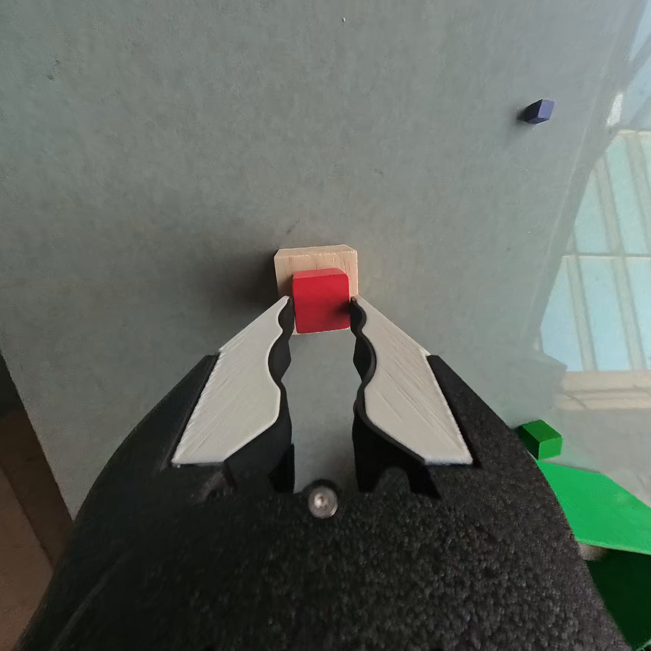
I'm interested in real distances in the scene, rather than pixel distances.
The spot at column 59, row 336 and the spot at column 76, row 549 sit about 238mm from each other.
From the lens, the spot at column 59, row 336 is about 216mm away.
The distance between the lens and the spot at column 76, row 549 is 49mm.
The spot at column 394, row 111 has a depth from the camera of 184mm.
